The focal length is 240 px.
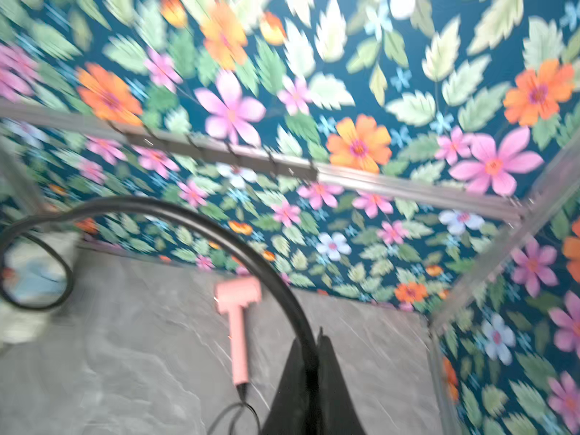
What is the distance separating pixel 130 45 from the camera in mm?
409

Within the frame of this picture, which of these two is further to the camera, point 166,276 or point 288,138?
point 166,276

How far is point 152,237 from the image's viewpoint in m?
0.724

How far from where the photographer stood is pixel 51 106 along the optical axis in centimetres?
52.1

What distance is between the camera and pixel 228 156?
0.485 meters

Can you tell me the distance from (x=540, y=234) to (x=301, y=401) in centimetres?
57.7

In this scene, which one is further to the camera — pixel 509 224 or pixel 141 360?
pixel 141 360

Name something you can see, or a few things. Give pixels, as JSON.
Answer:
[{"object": "cord", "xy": [133, 200]}]

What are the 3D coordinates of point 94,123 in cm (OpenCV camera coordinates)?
(-39.8, -18.0, 51.8)

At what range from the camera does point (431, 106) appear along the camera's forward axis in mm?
364

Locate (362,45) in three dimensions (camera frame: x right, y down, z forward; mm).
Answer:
(104, -228, 336)

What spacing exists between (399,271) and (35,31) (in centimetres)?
83.9

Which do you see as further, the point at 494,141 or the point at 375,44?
the point at 494,141

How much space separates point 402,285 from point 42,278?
86.9 centimetres

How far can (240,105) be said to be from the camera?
42.9 cm

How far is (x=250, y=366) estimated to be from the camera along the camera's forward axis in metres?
0.582

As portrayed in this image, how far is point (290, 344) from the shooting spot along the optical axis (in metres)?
0.620

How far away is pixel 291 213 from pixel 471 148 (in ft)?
1.183
